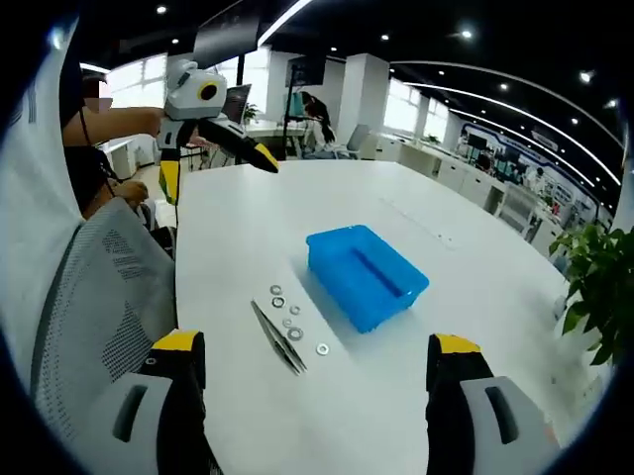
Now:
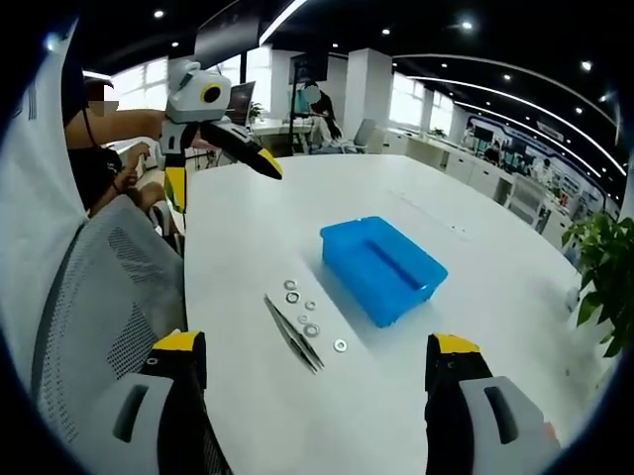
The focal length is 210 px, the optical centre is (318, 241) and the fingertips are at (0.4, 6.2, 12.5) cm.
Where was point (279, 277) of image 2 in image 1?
[266, 282]
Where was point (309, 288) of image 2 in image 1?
[294, 293]
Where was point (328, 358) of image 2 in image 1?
[310, 361]
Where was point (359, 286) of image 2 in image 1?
[342, 292]
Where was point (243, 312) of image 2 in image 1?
[231, 315]
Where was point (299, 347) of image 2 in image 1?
[282, 350]
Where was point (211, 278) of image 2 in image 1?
[201, 282]
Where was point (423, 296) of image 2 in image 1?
[405, 303]
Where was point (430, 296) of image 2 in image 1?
[411, 303]
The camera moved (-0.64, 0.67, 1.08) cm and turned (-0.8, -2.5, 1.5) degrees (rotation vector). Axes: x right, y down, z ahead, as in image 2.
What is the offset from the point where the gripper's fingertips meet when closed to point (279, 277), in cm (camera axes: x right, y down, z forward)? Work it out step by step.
Same point in image 1: (266, 282)
Lens distortion: small
Corrected for the turn = (266, 282) rotated by (0.8, 2.5, -1.5) degrees = (277, 280)
Disparity in y = 280 - 277 = 3 px, too small to triangulate
Depth by eye ≈ 30.2 cm
Right of the camera ≈ -5.8 cm
Down from the camera ≈ 5.3 cm
From the fingertips = (right, down, depth) - fingertips = (-5.8, 5.3, 30.2) - (0.4, 6.2, 12.5) = (-6.2, -0.9, 17.7) cm
Is that point where the fingertips would close? no
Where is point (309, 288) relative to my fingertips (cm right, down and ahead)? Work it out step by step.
Same point in image 1: (294, 293)
Lens distortion: small
Corrected for the turn = (294, 293) rotated by (0.8, 2.5, -1.5) degrees = (305, 290)
Disparity in x = 305 - 309 = -4 px, too small to triangulate
Depth by eye ≈ 28.8 cm
Right of the camera = (x - centre x) × depth / focal length = (309 - 318) × 28.8 / 210 = -1.2 cm
Down from the camera = (y - centre y) × depth / focal length = (288 - 241) × 28.8 / 210 = 6.4 cm
From the fingertips = (right, down, depth) - fingertips = (-1.2, 6.4, 28.8) - (0.4, 6.2, 12.5) = (-1.6, 0.2, 16.3) cm
Is that point where the fingertips would close? no
